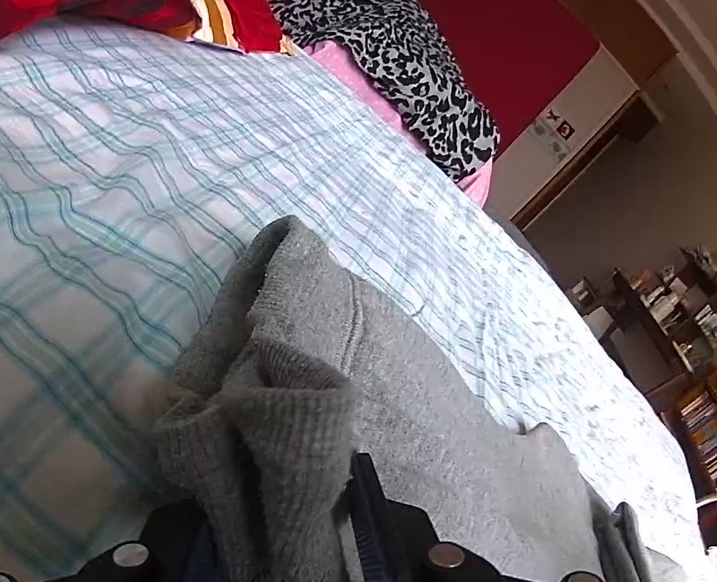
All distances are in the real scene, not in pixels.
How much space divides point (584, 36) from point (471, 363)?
3.781m

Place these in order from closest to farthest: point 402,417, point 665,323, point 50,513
point 50,513, point 402,417, point 665,323

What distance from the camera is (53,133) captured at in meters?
0.184

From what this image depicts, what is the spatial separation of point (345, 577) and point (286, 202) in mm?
254

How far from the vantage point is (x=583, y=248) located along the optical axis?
4.542m

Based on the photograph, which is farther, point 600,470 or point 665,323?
point 665,323

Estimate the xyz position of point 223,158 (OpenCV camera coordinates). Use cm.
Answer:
(-8.6, -8.9, 29.1)

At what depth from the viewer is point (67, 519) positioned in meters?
0.083

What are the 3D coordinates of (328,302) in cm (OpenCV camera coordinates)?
(-1.1, 0.4, 17.2)

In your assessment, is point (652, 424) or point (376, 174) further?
point (652, 424)

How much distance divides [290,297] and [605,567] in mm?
319

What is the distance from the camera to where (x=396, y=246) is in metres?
0.414

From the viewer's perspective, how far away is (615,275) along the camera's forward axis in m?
3.349

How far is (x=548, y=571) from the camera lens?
8.18 inches

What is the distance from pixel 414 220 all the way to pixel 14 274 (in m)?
0.478

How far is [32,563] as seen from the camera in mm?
71

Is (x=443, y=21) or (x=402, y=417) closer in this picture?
(x=402, y=417)

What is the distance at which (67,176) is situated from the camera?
17.3 centimetres

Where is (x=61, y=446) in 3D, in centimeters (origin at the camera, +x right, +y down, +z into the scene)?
(-7.1, 3.7, 9.1)

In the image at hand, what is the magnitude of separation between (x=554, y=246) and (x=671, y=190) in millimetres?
1606

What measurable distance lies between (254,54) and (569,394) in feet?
2.024

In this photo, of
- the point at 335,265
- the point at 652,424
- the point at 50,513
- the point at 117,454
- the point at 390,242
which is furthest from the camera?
the point at 652,424

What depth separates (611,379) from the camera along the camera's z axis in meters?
0.794
